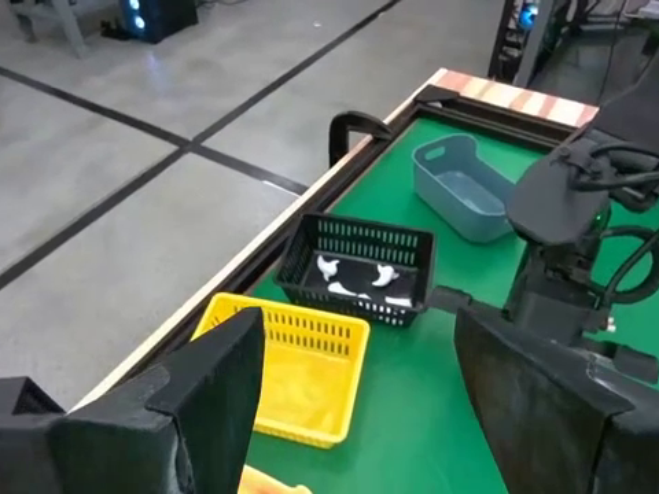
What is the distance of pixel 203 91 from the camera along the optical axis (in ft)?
8.286

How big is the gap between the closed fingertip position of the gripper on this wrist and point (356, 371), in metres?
0.270

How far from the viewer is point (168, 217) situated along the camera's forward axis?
1785 millimetres

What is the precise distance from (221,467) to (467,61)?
3.079 m

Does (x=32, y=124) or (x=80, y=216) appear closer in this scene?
(x=80, y=216)

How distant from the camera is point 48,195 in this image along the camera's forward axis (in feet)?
6.158

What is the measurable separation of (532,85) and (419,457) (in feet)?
7.732

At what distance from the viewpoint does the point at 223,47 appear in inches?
115.55

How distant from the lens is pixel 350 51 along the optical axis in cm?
288.0

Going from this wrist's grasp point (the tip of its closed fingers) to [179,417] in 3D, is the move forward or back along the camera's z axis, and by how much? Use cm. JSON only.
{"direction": "back", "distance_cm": 5.2}

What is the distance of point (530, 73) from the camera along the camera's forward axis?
212.3 cm

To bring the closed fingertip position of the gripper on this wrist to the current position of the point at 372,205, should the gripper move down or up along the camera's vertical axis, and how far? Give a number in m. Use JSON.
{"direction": "up", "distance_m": 0.077}

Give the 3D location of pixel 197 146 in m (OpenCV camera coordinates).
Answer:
(-0.643, -0.489, 2.139)

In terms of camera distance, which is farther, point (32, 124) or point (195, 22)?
point (195, 22)

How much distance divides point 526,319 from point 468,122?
475 millimetres

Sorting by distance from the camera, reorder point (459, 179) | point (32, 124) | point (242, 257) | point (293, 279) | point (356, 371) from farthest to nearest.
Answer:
point (32, 124) > point (459, 179) > point (242, 257) > point (293, 279) > point (356, 371)

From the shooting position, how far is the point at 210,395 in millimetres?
68

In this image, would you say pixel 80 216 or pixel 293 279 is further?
pixel 80 216

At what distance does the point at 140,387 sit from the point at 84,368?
146.8 centimetres

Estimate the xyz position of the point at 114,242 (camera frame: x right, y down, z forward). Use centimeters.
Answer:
(-82.5, -1.9, 168.1)

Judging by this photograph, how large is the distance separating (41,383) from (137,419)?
150.7 centimetres

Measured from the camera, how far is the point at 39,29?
316.5cm

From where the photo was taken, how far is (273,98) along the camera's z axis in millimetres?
2477

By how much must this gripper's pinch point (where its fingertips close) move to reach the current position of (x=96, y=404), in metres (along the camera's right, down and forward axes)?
(-0.040, 0.002, -0.049)

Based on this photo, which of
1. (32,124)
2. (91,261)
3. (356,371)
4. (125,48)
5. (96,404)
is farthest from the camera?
(125,48)

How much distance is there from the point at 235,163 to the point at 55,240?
805mm

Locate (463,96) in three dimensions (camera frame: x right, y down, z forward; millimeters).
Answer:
(234, -263, 784)
